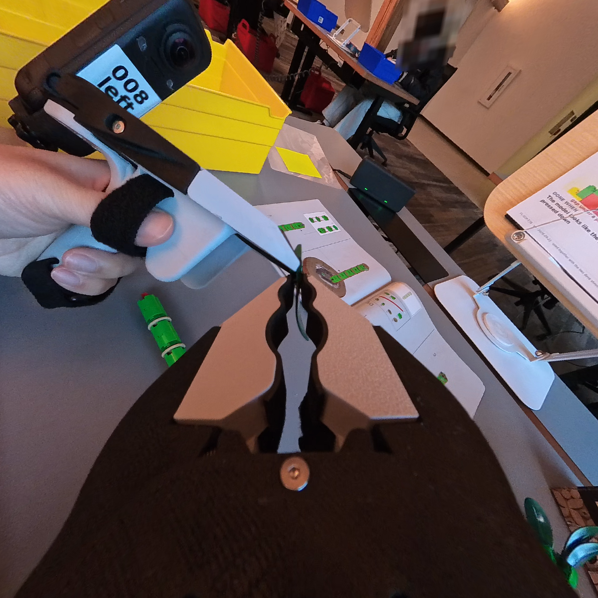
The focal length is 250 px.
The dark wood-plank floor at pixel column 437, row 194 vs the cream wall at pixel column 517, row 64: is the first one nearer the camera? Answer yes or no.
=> yes
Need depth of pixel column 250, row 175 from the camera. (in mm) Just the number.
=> 399
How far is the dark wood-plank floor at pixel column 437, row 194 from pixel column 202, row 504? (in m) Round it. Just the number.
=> 4.05
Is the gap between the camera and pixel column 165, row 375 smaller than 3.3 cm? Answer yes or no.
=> no
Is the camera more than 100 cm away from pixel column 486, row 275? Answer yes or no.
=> yes
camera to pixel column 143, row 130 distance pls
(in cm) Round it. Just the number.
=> 11
